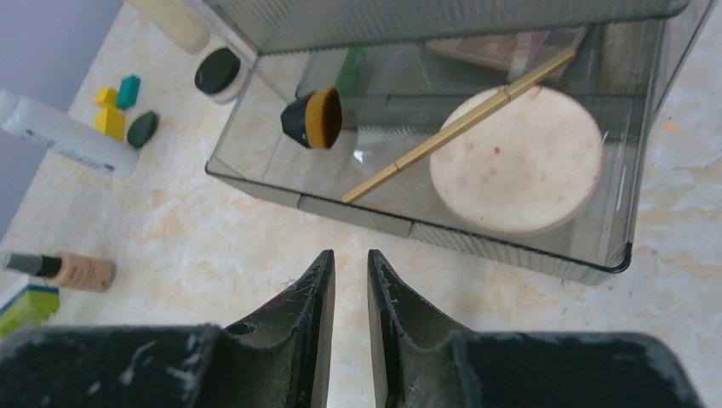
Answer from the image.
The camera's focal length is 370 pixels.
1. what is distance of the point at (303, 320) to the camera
~3.1 inches
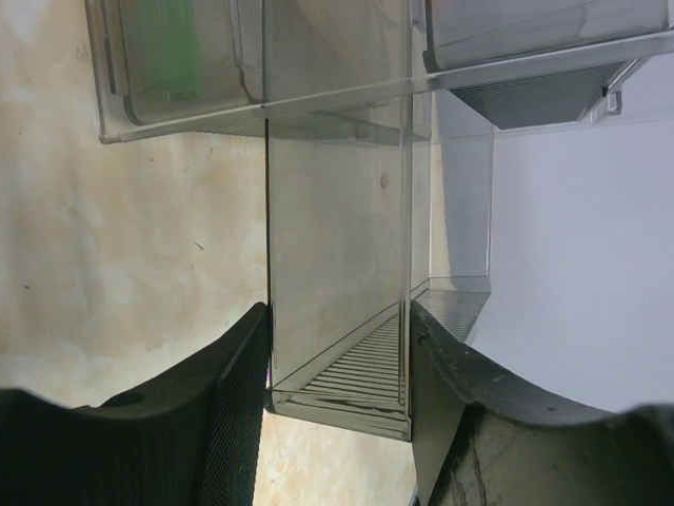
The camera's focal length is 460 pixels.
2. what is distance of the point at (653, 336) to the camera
~26.9 inches
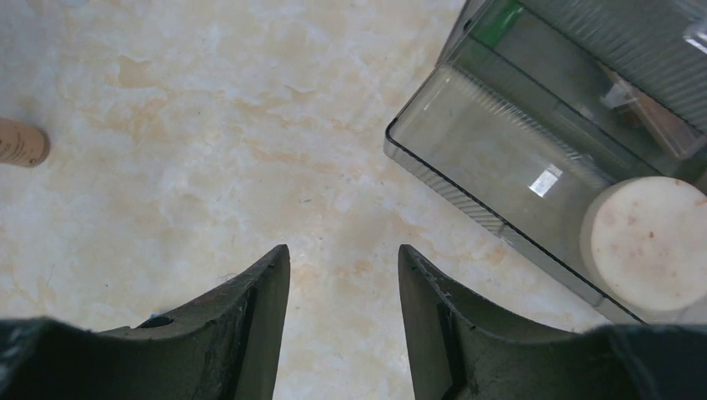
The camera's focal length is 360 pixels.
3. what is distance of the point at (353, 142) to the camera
~12.2 inches
